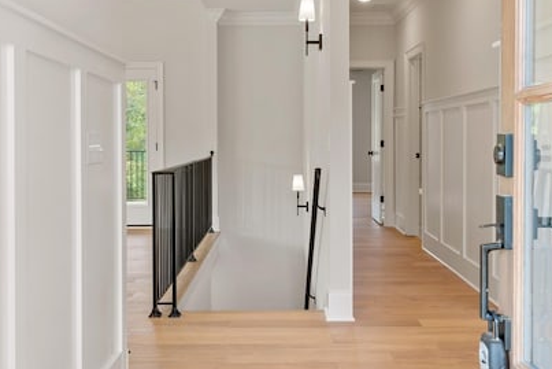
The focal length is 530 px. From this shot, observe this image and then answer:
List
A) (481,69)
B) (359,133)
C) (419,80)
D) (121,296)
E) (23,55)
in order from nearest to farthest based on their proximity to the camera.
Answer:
(23,55) < (121,296) < (481,69) < (419,80) < (359,133)

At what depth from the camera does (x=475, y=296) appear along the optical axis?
376cm

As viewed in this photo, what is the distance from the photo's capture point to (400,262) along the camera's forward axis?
4931mm

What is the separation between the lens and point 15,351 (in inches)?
55.9

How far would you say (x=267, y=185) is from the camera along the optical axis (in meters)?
6.83

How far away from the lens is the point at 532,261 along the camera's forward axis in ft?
3.46

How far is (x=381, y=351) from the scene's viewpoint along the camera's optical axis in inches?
110

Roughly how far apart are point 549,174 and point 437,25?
4354mm

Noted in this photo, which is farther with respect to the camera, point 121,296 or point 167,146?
point 167,146

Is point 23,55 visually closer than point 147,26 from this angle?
Yes

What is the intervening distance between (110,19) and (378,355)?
2038 millimetres

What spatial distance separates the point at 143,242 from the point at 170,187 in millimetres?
2271

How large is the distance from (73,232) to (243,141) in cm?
501

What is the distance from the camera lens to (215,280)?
6.72 m

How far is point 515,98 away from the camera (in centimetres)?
107

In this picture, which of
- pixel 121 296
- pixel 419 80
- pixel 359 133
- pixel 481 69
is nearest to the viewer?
pixel 121 296

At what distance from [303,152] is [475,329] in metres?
3.65

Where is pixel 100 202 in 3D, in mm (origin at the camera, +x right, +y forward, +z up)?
(-681, 2096, -67)

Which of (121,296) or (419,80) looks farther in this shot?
(419,80)

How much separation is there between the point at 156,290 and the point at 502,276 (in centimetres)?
261

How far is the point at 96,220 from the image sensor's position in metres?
2.06

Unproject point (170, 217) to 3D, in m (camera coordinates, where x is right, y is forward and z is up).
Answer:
(-0.75, 3.85, -0.23)

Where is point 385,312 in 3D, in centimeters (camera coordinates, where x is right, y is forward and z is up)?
(70, 345, -81)
